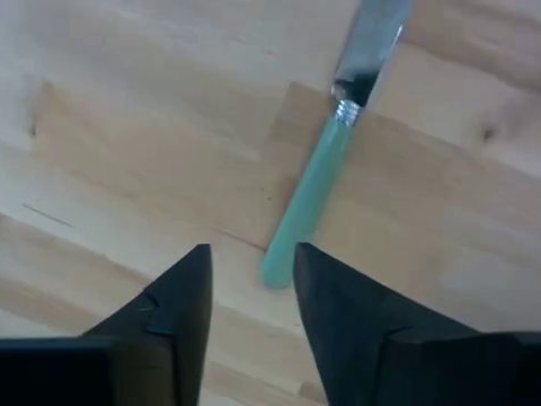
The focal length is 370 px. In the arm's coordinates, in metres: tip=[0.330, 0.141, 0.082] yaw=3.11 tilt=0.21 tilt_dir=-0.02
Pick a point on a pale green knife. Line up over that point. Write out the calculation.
Pale green knife: pixel (310, 197)
Spot straight below the gripper: (281, 178)
Offset right in the image ~ 0.015 m
Offset up in the image ~ -0.009 m
Image right, in the arm's axes = (cos(yaw), sin(yaw)) = (cos(3.11), sin(3.11)) = (-1.000, 0.032)
Image up, in the arm's axes = (-sin(yaw), cos(yaw)) = (-0.032, -1.000)
Move = offset right * image right + offset up * image up = 0.015 * (-1.000, 0.032) + (-0.009) * (-0.032, -1.000) = (-0.015, 0.009) m
New position = tip + move = (0.330, 0.141) + (-0.015, 0.009) = (0.315, 0.150) m
Length of the move = sqrt((-0.015)**2 + 0.009**2) = 0.017 m
Already lined up (within 0.02 m)? 0.017 < 0.02, so yes
